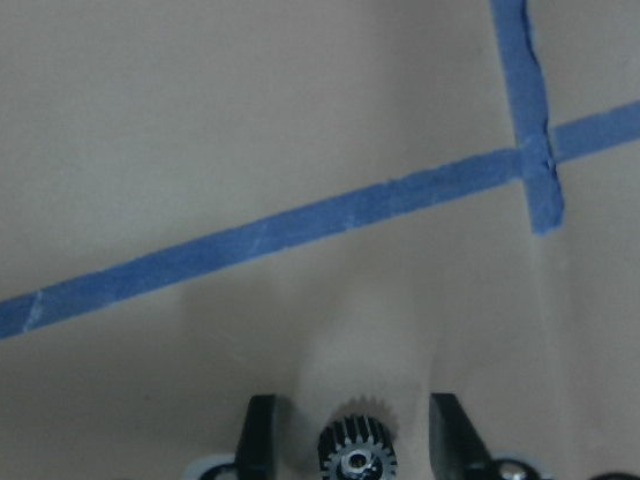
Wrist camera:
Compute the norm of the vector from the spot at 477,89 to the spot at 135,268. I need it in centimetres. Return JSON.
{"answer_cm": 10.0}
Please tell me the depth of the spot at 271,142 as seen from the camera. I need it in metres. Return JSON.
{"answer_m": 0.135}
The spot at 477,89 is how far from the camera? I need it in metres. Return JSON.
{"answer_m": 0.135}
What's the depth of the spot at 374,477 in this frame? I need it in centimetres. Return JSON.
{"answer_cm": 15.4}
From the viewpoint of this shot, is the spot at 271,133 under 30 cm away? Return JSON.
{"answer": true}
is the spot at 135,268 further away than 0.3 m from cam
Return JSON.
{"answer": false}
